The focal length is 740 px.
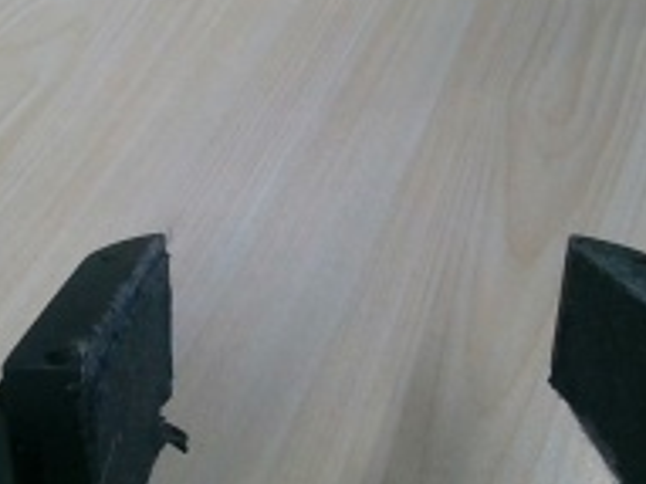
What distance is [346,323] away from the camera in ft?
0.59

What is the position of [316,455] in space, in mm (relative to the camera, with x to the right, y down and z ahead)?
(-2, 47, 162)

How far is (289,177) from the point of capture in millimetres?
209

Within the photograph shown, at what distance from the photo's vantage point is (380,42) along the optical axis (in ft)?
0.80

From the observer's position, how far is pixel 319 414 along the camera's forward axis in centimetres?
16.7

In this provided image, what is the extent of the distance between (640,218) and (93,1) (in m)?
0.20

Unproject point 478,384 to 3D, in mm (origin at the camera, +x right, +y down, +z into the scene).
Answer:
(36, 33, 171)

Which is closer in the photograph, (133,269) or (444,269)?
(133,269)

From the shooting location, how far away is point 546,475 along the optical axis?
159 millimetres

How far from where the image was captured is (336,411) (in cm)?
16.8

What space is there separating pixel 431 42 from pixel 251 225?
0.09 m

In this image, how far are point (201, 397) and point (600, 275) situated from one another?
104 millimetres

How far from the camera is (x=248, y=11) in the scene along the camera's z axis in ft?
0.83

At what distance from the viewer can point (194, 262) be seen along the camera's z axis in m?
0.19

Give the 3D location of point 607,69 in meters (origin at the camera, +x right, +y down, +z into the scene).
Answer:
(0.089, -0.054, 0.233)

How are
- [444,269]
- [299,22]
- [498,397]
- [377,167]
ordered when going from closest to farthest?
[498,397] < [444,269] < [377,167] < [299,22]

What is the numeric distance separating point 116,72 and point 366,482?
0.504 feet

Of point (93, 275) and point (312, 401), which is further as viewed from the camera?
point (312, 401)

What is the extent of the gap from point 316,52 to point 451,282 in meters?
0.10

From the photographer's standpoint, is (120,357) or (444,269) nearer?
(120,357)

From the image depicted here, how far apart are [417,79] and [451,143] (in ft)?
0.09

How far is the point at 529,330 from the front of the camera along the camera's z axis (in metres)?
0.18

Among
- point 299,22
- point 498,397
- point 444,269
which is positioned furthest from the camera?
point 299,22
